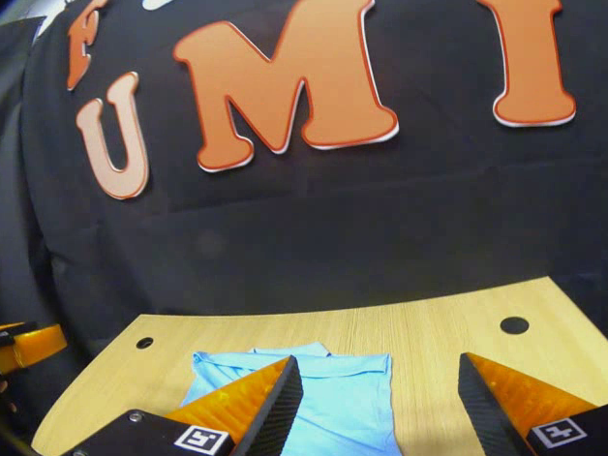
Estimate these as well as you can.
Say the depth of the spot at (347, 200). ~19.7 in
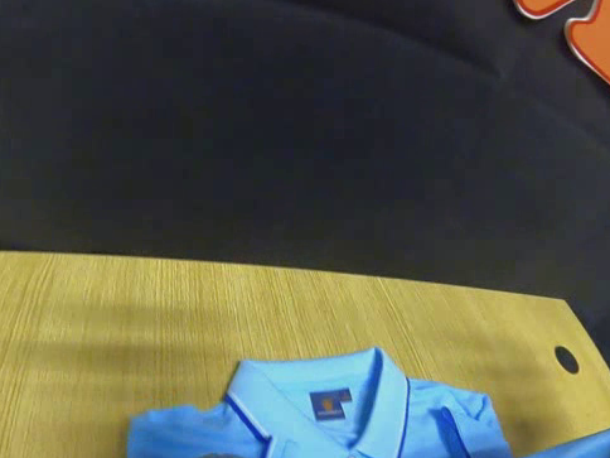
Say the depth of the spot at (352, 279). ~20.0 in
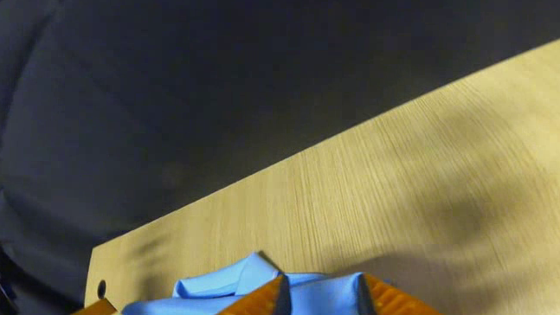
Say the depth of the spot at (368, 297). ~4.6 in
